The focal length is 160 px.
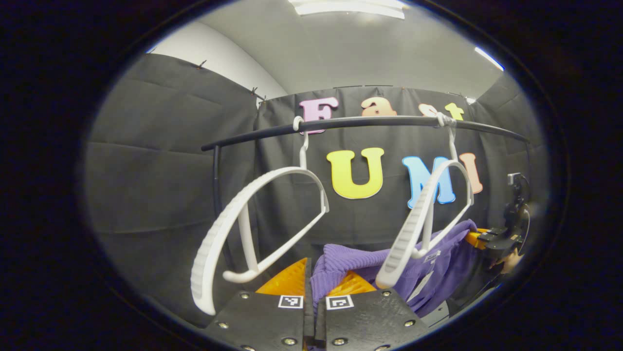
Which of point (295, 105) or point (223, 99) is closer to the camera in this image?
point (223, 99)

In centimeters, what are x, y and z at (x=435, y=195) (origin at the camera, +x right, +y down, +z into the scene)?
(63.3, 10.8, 59.8)

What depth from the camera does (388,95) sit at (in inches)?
33.71

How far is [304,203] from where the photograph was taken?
31.18 inches

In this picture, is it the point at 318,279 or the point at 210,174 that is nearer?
the point at 318,279

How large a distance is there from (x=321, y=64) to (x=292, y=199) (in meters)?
2.19

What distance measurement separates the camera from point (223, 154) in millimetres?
816

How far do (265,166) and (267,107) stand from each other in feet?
1.99

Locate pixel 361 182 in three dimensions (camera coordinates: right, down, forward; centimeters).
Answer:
(25.2, 3.5, 74.3)

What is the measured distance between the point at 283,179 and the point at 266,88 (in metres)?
1.61

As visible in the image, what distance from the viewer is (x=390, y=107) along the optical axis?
2.707ft

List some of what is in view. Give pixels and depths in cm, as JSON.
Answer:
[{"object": "black rail", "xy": [370, 123], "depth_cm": 21.4}]

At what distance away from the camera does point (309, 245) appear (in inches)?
27.66

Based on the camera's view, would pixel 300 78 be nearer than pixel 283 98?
No

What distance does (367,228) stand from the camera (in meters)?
0.65

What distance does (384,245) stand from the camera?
1.956 ft

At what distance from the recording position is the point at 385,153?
0.75 m

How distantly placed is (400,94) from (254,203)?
1.32 m
